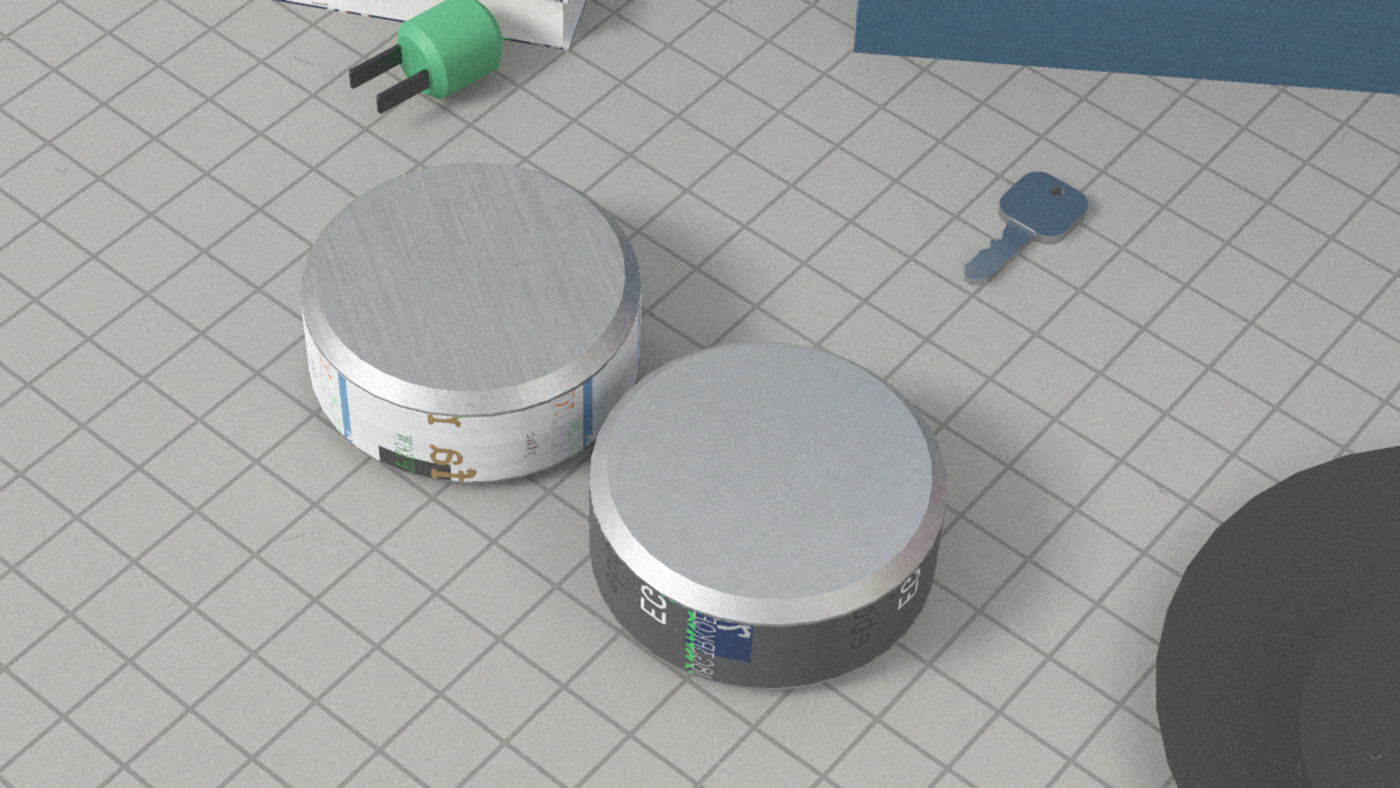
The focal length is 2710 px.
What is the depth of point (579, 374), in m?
0.66
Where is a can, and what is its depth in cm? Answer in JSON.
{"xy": [765, 514], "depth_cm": 63.0}
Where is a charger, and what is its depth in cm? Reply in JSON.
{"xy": [436, 53], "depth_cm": 74.7}
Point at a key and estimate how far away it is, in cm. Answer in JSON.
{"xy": [1029, 222], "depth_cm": 73.7}
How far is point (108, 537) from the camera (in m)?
0.66
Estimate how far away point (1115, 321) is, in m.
0.72
